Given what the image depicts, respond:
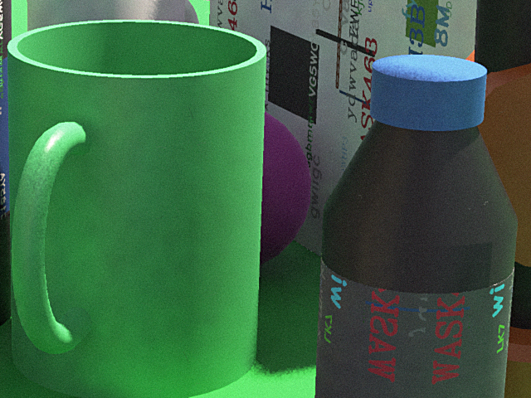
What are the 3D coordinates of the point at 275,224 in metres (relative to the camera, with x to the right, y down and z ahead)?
(0.004, 0.010, 0.642)

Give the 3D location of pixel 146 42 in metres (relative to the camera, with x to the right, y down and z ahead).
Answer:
(-0.042, -0.055, 0.598)

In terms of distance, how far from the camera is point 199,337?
0.552 m

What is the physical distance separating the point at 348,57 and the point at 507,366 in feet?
0.574

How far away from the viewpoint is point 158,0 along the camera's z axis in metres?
0.681

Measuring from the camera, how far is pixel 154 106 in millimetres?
521

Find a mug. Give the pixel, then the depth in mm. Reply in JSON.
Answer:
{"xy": [135, 206], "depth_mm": 530}

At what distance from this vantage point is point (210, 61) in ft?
1.942

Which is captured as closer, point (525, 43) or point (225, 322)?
point (525, 43)

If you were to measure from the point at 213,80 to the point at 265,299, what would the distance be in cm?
13.9

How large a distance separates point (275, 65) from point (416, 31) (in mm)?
109

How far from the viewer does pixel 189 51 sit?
0.595 meters

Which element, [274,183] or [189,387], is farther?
[274,183]

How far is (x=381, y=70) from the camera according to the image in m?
0.438

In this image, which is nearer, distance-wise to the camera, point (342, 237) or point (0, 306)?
point (342, 237)

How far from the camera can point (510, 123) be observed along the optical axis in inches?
19.65

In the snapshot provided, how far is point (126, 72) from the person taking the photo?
1.970 feet

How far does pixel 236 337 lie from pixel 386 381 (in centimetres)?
12.8
